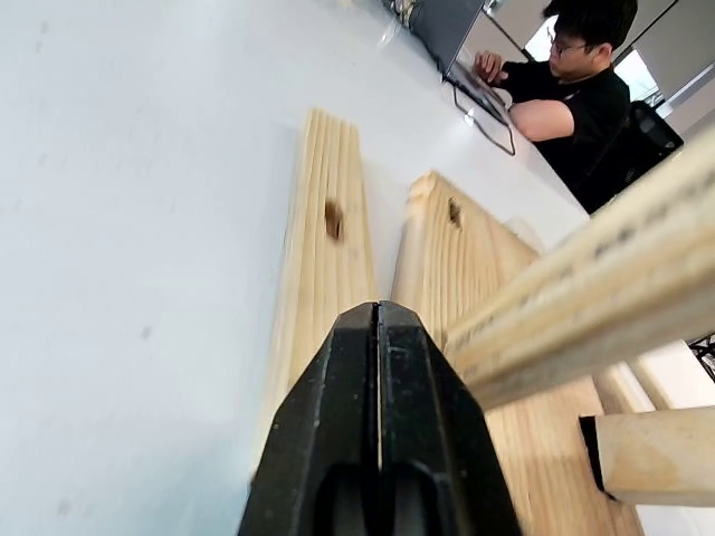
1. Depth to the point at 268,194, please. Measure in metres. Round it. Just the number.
0.17
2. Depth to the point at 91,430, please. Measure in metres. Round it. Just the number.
0.08
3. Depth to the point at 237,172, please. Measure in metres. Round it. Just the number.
0.17
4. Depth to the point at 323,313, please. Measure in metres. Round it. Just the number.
0.12
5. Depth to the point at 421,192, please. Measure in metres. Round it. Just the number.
0.24
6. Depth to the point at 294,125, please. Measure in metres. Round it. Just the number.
0.23
